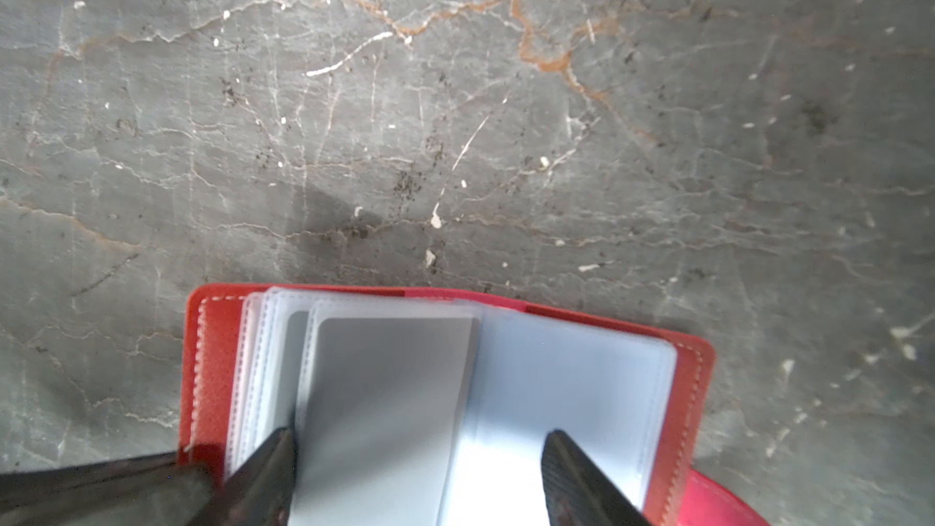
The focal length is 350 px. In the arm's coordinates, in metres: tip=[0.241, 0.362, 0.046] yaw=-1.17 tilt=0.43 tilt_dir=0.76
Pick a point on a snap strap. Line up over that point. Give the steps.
Snap strap: pixel (725, 518)
Spot straight below the gripper: (425, 424)
Error right in the image ≈ 0.094 m
Error up in the image ≈ -0.033 m
Image right, in the arm's axes = (cos(yaw), sin(yaw)) = (cos(-1.17), sin(-1.17)) = (0.390, -0.921)
Image up, in the arm's axes = (-sin(yaw), cos(yaw)) = (0.921, 0.390)
Move = error right × image right + error up × image up = 0.094 × (0.390, -0.921) + (-0.033) × (0.921, 0.390) = (0.006, -0.099) m
New position = tip + move = (0.241, 0.362) + (0.006, -0.099) = (0.247, 0.263) m
Distance to move = √(0.006² + (-0.099)²) = 0.099 m
Already lined up (within 0.02 m)? 0.099 ≥ 0.02, so no
